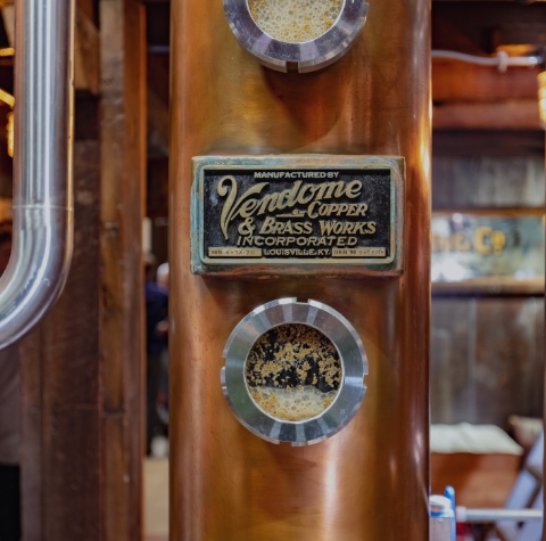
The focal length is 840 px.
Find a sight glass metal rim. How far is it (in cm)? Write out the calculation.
Position in the image: (345, 353)
Endpoints: (270, 302), (320, 441)
Apparent span = √((320 − 270)² + (441 − 302)²) = 148 px
True span ≈ 13.4 cm
Distance from the camera = focal length × true span ÷ apparent span = 840 × 13.4 ÷ 148 = 76.1 cm
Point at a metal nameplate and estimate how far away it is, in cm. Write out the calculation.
Position in the image: (295, 213)
Endpoints: (192, 215), (399, 208)
Apparent span = √((399 − 192)² + (215 − 208)²) = 207 px
True span ≈ 19.0 cm
Distance from the camera = focal length × true span ÷ apparent span = 840 × 19.0 ÷ 207 = 77.1 cm
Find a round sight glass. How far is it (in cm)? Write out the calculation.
Position in the image: (294, 373)
Endpoints: (283, 325), (304, 419)
Apparent span = √((304 − 283)² + (419 − 325)²) = 96 px
True span ≈ 8.9 cm
Distance from the camera = focal length × true span ÷ apparent span = 840 × 8.9 ÷ 96 = 77.9 cm
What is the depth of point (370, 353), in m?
0.785
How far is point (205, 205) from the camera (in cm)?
77.5
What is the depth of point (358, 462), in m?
0.787
